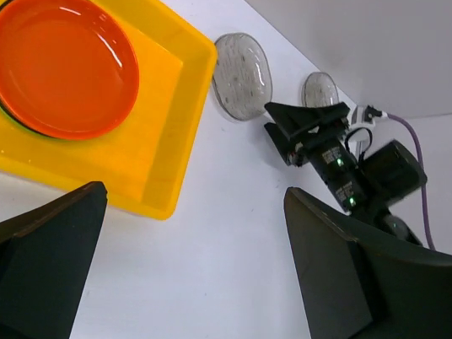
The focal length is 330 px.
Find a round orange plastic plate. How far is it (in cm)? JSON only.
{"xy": [61, 70], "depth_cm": 35.1}
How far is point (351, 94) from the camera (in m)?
0.817
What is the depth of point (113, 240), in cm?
40.5
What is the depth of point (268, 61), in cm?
62.4
